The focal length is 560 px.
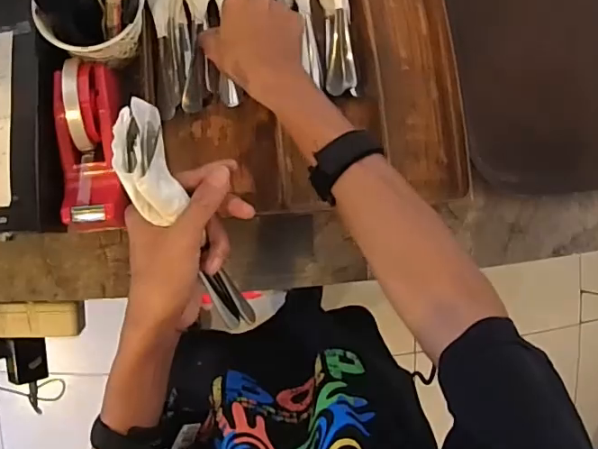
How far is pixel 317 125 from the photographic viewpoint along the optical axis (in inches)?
16.54

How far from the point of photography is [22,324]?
556 mm

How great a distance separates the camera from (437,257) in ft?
1.204

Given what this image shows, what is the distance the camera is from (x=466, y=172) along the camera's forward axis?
580mm

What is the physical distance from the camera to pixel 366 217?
40.4 centimetres

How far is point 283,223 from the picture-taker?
1.905ft

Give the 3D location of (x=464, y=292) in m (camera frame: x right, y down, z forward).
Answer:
(0.112, 0.045, 0.357)

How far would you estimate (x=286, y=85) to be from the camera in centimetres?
44.3

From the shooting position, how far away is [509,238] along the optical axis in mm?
620

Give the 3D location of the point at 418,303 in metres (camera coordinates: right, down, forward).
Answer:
(0.083, 0.054, 0.374)

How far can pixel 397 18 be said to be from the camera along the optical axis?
0.599 metres
